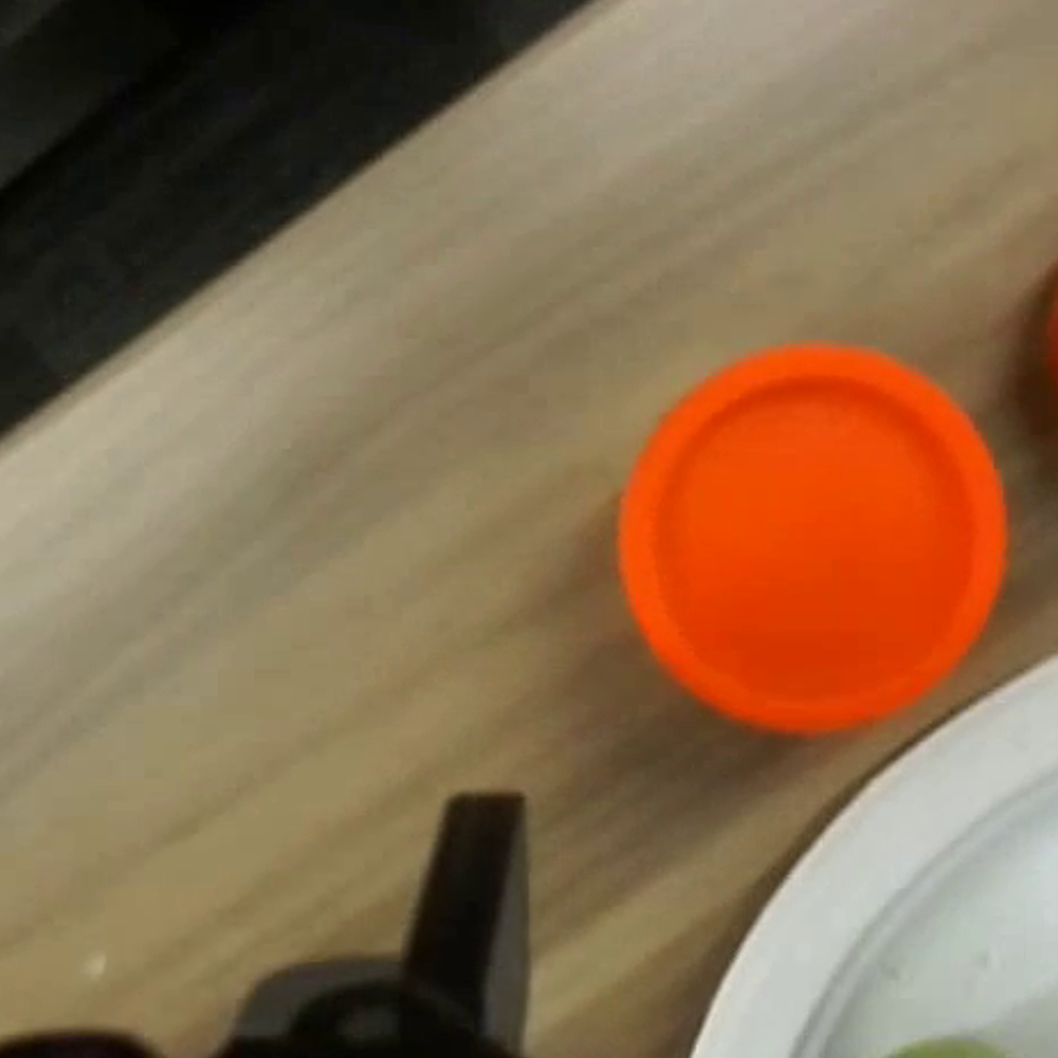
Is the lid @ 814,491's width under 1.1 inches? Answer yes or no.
No
